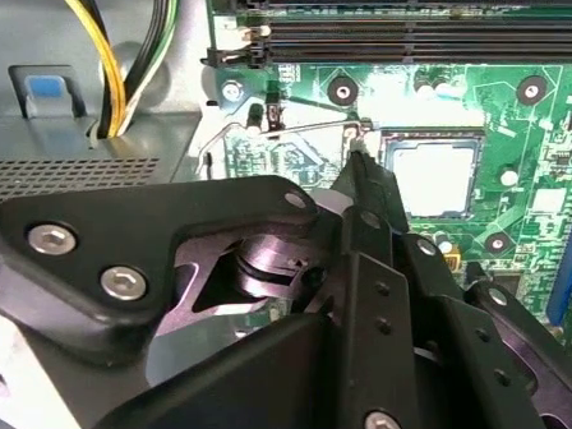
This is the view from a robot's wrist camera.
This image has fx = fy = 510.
range to the spot at 150,144 = 19.3 centimetres.
camera-nearest of the spot at 87,7 and the spot at 474,396 = The spot at 474,396.
the spot at 111,95 distance to camera = 17.9 centimetres.
sensor-to-spot at 506,40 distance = 18.0 centimetres.
depth of the spot at 294,216 = 11.1 centimetres.
